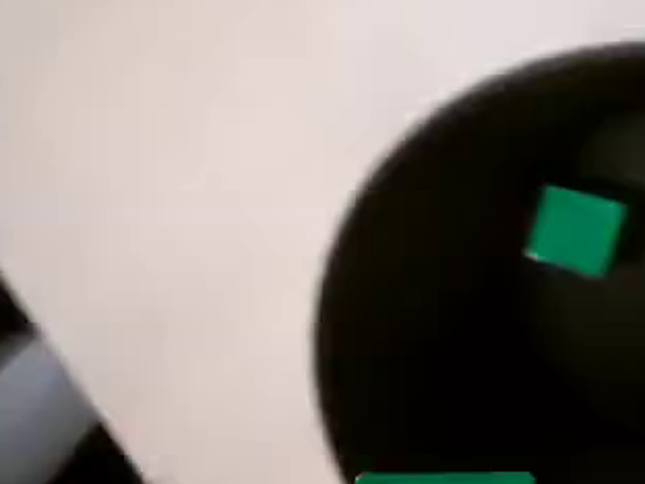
Q1. Quick one: is the green block at (577, 226) under 40 mm wide?
A. Yes
B. No
A1. A

Q2. What's the range from the camera to the green block at (577, 226)?
A. 417 mm
B. 171 mm
C. 650 mm
D. 267 mm
A2. D

